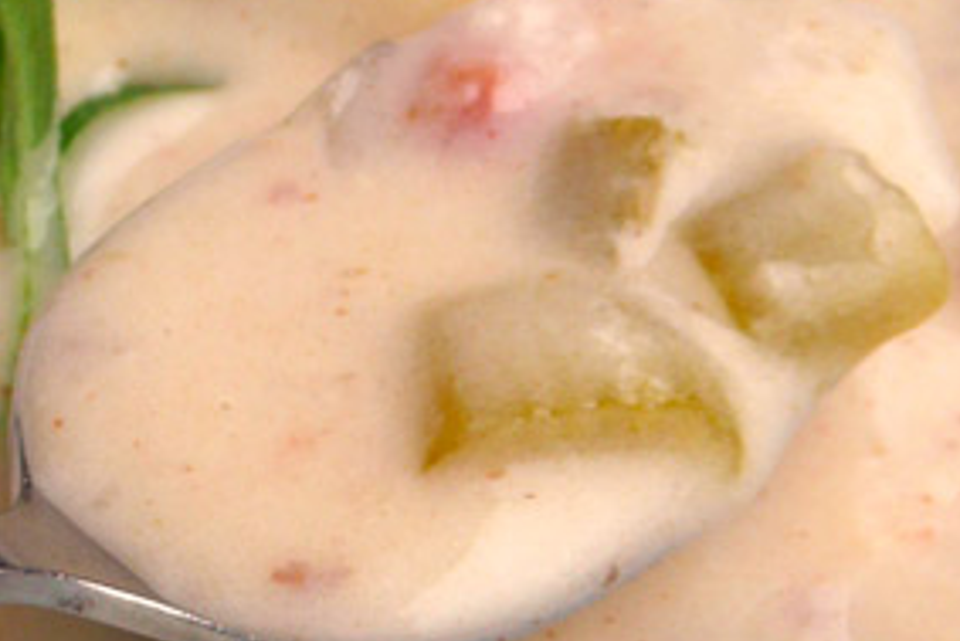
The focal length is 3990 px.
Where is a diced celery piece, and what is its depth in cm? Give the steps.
Pixel: (568, 378)
Edges: (425, 357), (727, 398)
Size in the image = √((727 − 425)² + (398 − 357)²) = 305 px
Real size ≈ 1.7 cm
Depth = focal length × real size ÷ size in the image = 3990 × 1.7 ÷ 305 = 22.2 cm
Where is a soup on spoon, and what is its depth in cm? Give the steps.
Pixel: (493, 310)
Edges: (66, 513), (920, 93)
Size in the image = √((920 − 66)² + (513 − 93)²) = 952 px
Real size ≈ 5.3 cm
Depth = focal length × real size ÷ size in the image = 3990 × 5.3 ÷ 952 = 22.2 cm
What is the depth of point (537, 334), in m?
0.22
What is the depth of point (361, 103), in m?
0.24
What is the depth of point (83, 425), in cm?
22.2
